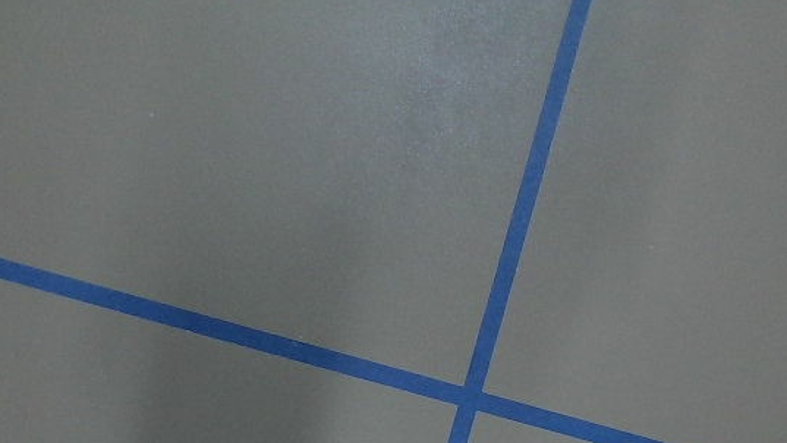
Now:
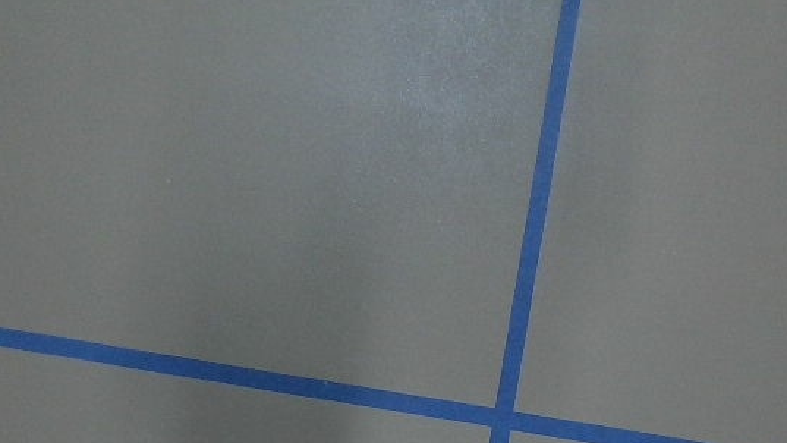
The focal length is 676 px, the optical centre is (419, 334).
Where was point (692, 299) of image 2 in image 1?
[676, 298]
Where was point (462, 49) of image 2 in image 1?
[471, 16]
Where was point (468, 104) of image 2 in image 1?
[470, 74]
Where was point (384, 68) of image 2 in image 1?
[389, 26]
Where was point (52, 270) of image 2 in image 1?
[24, 196]
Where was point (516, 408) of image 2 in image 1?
[485, 389]
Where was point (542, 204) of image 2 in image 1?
[535, 185]
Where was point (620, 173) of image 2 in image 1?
[618, 162]
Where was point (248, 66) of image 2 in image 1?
[249, 8]
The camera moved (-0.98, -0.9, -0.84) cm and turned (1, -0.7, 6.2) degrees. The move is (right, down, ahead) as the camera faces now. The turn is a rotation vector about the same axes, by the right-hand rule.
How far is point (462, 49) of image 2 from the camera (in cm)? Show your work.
Same point in image 1: (471, 16)
Lens distortion: small
With the camera's turn undone = (471, 16) rotated by (-1, 0.7, -6.2) degrees = (445, 26)
Disparity in y = 26 - 49 = -23 px
Pixels from centre = 26 - 334 = -308 px
Depth = (focal length * move down - pixels from centre * move ahead) / disparity = (676 * (-0.9) - (-308) * (-0.84)) / (-23) = (-608.4 - 258.72) / (-23) = -867.12 / (-23) = 37.7 cm
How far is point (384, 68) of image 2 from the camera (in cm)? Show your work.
Same point in image 1: (389, 26)
Lens distortion: small
With the camera's turn undone = (389, 26) rotated by (-1, 0.7, -6.2) degrees = (365, 45)
Disparity in y = 45 - 68 = -23 px
Pixels from centre = 45 - 334 = -289 px
Depth = (focal length * move down - pixels from centre * move ahead) / disparity = (676 * (-0.9) - (-289) * (-0.84)) / (-23) = (-608.4 - 242.76) / (-23) = -851.16 / (-23) = 37.0 cm
